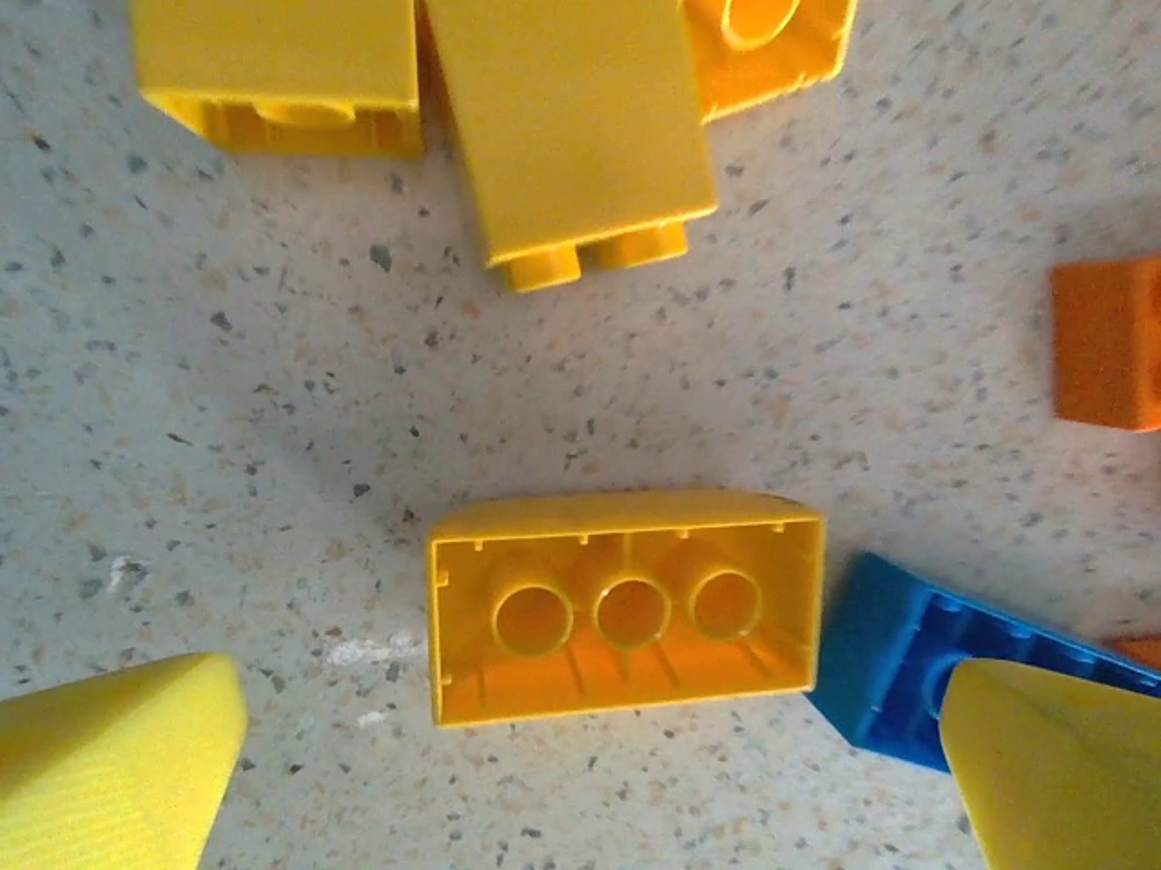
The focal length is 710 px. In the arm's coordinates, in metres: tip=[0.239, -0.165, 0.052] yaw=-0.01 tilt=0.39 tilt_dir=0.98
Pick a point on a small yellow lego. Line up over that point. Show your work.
Small yellow lego: at (283, 77)
Going straight down, the gripper lands at: (563, 632)
Gap right in the image: about -0.036 m
Gap up in the image: about 0.078 m
Image right, in the arm's axes = (cos(yaw), sin(yaw)) = (cos(-0.01), sin(-0.01)) = (1.000, -0.010)
Image up, in the arm's axes = (-sin(yaw), cos(yaw)) = (0.010, 1.000)
Move = gap right * image right + gap up * image up = -0.036 * (1.000, -0.010) + 0.078 * (0.010, 1.000) = (-0.035, 0.078) m
Target = tip + move = (0.239, -0.165) + (-0.035, 0.078) = (0.204, -0.087) m
Length of the move = sqrt((-0.035)^2 + 0.078^2) = 0.085 m
Already lined up (within 0.02 m)? 0.085 >= 0.02, so no
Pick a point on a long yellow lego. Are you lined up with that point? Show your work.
Long yellow lego: at (570, 91)
Going straight down, the gripper lands at: (563, 632)
Gap right in the image: about -0.002 m
Gap up in the image: about 0.078 m
Image right, in the arm's axes = (cos(yaw), sin(yaw)) = (cos(-0.01), sin(-0.01)) = (1.000, -0.010)
Image up, in the arm's axes = (-sin(yaw), cos(yaw)) = (0.010, 1.000)
Move = gap right * image right + gap up * image up = -0.002 * (1.000, -0.010) + 0.078 * (0.010, 1.000) = (-0.001, 0.078) m
Target = tip + move = (0.239, -0.165) + (-0.001, 0.078) = (0.238, -0.087) m
Length of the move = sqrt((-0.001)^2 + 0.078^2) = 0.078 m
Lined up (within 0.02 m)? 0.078 >= 0.02, so no
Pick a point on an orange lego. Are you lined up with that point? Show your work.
Orange lego: at (1107, 303)
Going straight down, the gripper lands at: (563, 632)
Gap right in the image: about 0.103 m
Gap up in the image: about 0.053 m
Image right, in the arm's axes = (cos(yaw), sin(yaw)) = (cos(-0.01), sin(-0.01)) = (1.000, -0.010)
Image up, in the arm's axes = (-sin(yaw), cos(yaw)) = (0.010, 1.000)
Move = gap right * image right + gap up * image up = 0.103 * (1.000, -0.010) + 0.053 * (0.010, 1.000) = (0.104, 0.052) m
Target = tip + move = (0.239, -0.165) + (0.104, 0.052) = (0.343, -0.113) m
Length of the move = sqrt(0.104^2 + 0.052^2) = 0.116 m
Lined up (within 0.02 m)? 0.116 >= 0.02, so no
